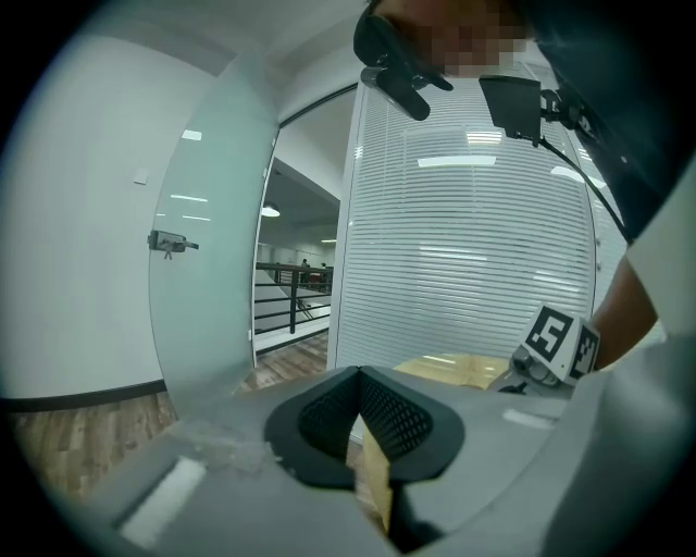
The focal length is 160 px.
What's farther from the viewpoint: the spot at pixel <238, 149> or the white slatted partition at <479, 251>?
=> the spot at pixel <238, 149>
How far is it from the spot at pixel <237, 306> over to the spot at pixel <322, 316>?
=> around 1716 mm
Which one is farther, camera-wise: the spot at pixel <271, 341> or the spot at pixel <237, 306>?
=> the spot at pixel <271, 341>
